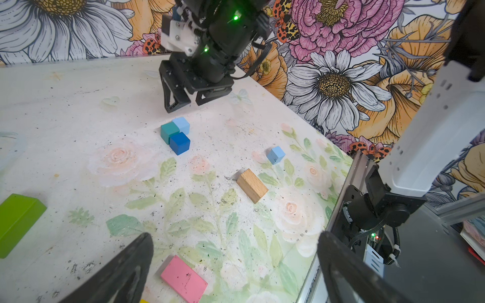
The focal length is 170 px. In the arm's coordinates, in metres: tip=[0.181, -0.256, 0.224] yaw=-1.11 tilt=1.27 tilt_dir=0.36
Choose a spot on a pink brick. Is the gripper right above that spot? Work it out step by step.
Pink brick: at (183, 279)
Going straight down, the gripper lands at: (188, 294)
Gap right in the picture ≈ -0.009 m
Gap up in the picture ≈ 0.014 m
Picture right, in the arm's axes = (cos(yaw), sin(yaw)) = (cos(-1.11), sin(-1.11)) = (0.445, -0.896)
Picture up, in the arm's axes = (-sin(yaw), cos(yaw)) = (0.896, 0.445)
Move = gap right × picture right + gap up × picture up = -0.009 × (0.445, -0.896) + 0.014 × (0.896, 0.445) = (0.009, 0.014) m
New position = tip + move = (0.181, -0.256) + (0.009, 0.014) = (0.190, -0.242) m
Length of the move = √(0.009² + 0.014²) = 0.017 m
Lined up (within 0.02 m)? 0.017 < 0.02, so yes
